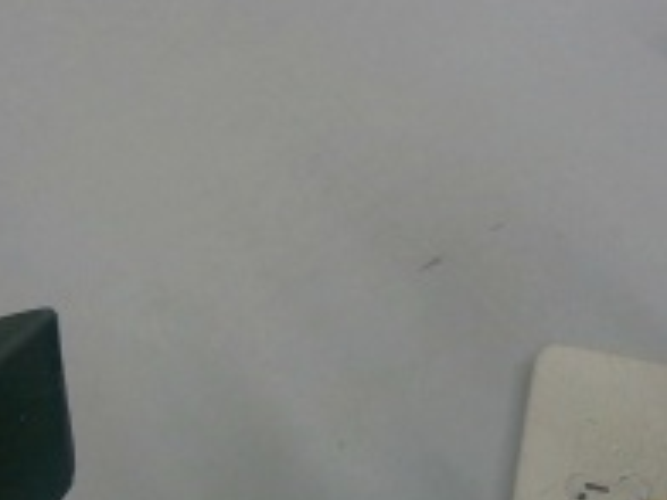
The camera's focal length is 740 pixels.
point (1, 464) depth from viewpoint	7.5 cm
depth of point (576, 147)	18.8 cm
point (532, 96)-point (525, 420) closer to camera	point (525, 420)
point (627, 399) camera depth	15.1 cm
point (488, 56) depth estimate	20.9 cm
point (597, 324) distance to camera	16.2 cm
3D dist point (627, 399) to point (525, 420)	2.2 cm
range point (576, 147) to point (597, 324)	5.0 cm
